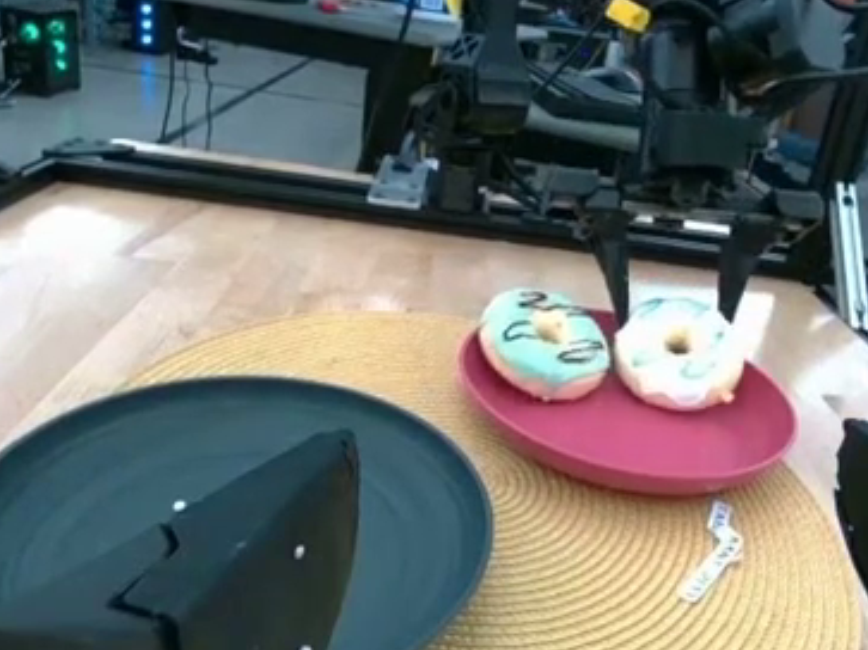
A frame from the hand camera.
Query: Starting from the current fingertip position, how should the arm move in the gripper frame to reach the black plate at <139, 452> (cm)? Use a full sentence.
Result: Measured from the fingertips in the gripper frame, the black plate at <139, 452> lies 17.9 centimeters to the left, 12.1 centimeters down and 20.1 centimeters forward.
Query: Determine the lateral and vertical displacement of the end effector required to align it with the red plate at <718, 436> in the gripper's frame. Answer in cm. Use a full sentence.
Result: Aligning the claw with the red plate at <718, 436> in the gripper's own frame takes 10.4 centimeters to the right and 16.9 centimeters down.
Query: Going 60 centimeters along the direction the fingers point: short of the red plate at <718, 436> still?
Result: No.
